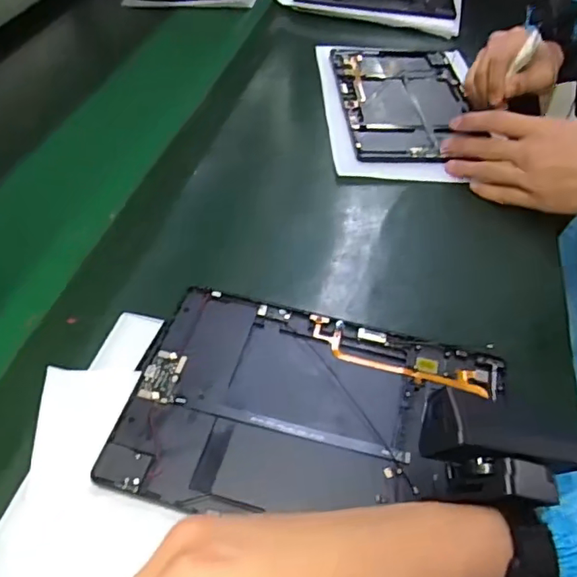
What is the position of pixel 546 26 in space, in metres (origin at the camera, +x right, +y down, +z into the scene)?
(0.294, -0.299, 0.601)

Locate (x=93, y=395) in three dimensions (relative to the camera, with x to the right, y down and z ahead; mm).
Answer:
(-124, 68, 336)

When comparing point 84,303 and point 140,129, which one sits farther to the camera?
point 140,129

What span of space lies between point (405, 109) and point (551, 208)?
0.728 ft

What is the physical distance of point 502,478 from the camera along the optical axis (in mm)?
220

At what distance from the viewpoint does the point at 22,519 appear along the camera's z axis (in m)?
0.292

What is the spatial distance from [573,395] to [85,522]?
333 mm

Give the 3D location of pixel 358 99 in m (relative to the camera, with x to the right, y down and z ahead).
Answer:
(0.082, -0.223, 0.622)

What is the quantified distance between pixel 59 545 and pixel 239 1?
2.587 feet

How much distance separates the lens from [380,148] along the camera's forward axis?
556mm

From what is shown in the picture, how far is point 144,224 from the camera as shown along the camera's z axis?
0.473 meters

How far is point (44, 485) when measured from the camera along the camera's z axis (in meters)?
0.300

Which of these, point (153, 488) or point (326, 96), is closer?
point (153, 488)

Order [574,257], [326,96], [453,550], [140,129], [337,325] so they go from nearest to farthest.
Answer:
[453,550] → [337,325] → [140,129] → [326,96] → [574,257]

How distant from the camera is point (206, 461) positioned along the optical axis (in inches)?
12.57

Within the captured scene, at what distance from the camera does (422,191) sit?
525 mm

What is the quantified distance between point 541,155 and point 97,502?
0.446 meters

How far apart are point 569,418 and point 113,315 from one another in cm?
33.7

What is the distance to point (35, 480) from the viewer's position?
0.302 meters

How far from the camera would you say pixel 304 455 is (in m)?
0.323

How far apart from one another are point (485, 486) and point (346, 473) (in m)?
0.109

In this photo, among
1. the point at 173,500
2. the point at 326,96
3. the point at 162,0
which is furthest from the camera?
the point at 162,0

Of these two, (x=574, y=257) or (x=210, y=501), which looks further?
(x=574, y=257)
